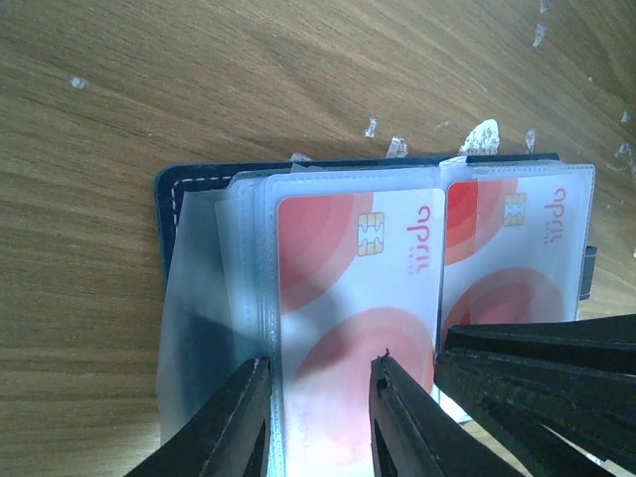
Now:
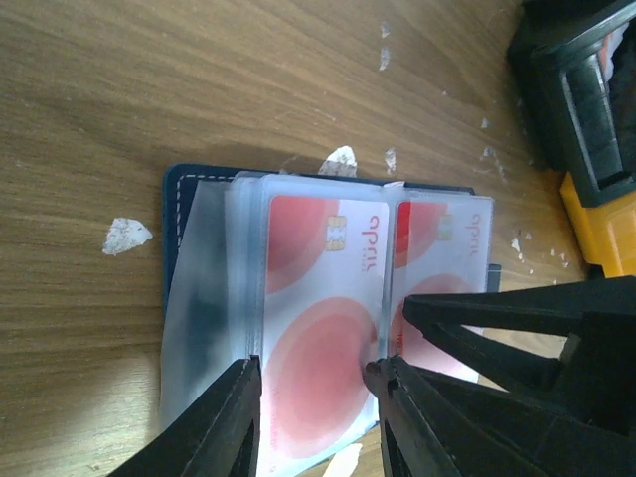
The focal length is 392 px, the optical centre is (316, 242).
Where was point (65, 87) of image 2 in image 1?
[273, 24]
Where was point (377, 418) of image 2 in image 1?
hidden
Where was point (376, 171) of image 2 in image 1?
[515, 149]
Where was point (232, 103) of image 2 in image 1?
[401, 60]
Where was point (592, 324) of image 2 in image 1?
moved
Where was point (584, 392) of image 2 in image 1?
out of view
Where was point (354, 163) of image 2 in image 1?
[497, 138]
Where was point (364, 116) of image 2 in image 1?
[512, 92]
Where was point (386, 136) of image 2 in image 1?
[529, 115]
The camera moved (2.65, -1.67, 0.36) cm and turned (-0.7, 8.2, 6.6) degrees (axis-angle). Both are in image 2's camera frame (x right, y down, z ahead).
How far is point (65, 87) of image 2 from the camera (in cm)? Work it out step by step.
Same point in image 1: (273, 24)
Lens distortion: small
With the camera's turn undone = (273, 24) rotated by (0.7, -8.2, -6.6) degrees = (188, 21)
Disparity in x = 188 - 65 = 123 px
Pixels from centre = 188 - 316 = -128 px
Depth = (focal length * move right - pixels from centre * move ahead) / disparity = (392 * 2.65 - (-128) * 0.36) / 123 = (1038.8 - (-46.08)) / 123 = 1084.88 / 123 = 8.8 cm
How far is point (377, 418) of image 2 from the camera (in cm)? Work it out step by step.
Same point in image 1: hidden, so can't triangulate
Depth by eye ~ 15.0 cm
